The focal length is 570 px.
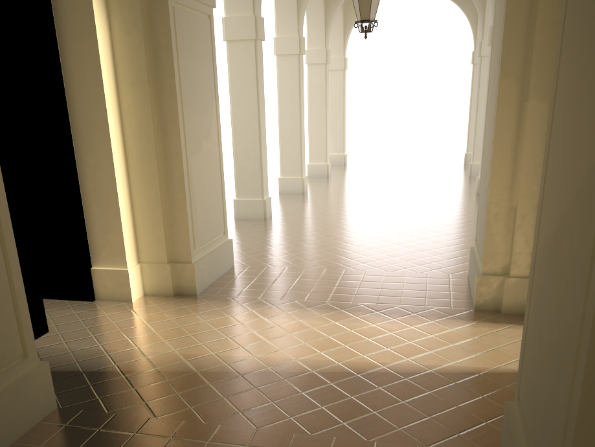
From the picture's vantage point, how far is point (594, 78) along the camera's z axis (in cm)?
236

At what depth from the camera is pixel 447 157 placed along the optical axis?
84.9 feet

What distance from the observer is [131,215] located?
23.9 ft

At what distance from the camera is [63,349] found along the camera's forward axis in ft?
18.8

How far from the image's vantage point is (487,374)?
16.3 ft

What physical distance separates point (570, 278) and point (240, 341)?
13.0 ft

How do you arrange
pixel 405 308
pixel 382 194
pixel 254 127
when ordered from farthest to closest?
pixel 382 194 → pixel 254 127 → pixel 405 308

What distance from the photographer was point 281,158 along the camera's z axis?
53.0ft

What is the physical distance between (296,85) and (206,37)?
797 cm

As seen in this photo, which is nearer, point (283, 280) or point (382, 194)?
point (283, 280)

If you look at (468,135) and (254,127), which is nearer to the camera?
(254,127)

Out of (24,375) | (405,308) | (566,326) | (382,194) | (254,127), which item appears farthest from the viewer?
(382,194)

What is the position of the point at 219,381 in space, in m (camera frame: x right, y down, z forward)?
(-0.70, 1.41, 4.94)

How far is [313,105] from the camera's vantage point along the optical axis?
19.5 metres

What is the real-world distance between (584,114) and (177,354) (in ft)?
14.1

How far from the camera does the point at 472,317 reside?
6.38 metres

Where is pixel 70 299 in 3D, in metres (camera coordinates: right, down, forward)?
(-2.96, 0.99, 7.32)

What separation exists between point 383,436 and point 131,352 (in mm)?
2854

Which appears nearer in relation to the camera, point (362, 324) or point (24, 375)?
point (24, 375)

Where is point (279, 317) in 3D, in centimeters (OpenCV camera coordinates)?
(-21, 109, 652)

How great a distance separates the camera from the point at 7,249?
4154mm

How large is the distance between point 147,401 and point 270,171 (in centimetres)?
1757

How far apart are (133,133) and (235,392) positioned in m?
3.75
